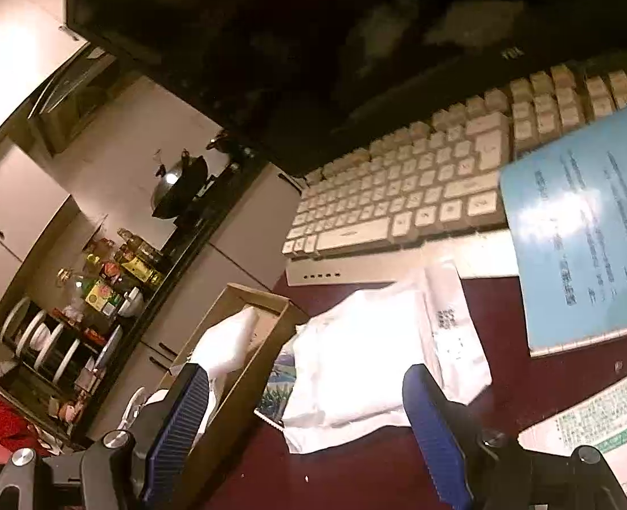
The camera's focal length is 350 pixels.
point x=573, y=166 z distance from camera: 148 millimetres
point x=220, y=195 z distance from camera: 1227 millimetres
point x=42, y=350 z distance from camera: 1004 millimetres
